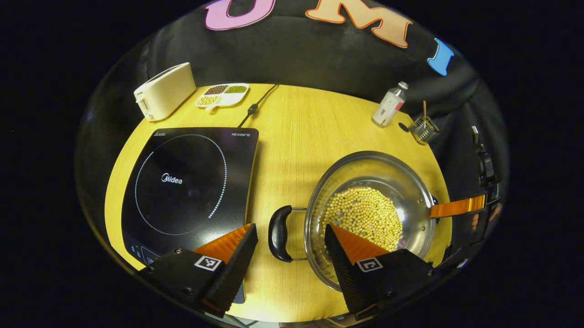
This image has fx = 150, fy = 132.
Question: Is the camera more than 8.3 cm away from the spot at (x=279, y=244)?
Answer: yes

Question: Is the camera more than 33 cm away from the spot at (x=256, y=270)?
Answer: no

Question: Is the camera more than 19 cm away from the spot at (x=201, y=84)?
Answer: yes

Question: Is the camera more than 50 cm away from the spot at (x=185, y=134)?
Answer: no

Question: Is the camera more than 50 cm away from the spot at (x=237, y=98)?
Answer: no

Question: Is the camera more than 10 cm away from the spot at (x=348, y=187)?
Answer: yes

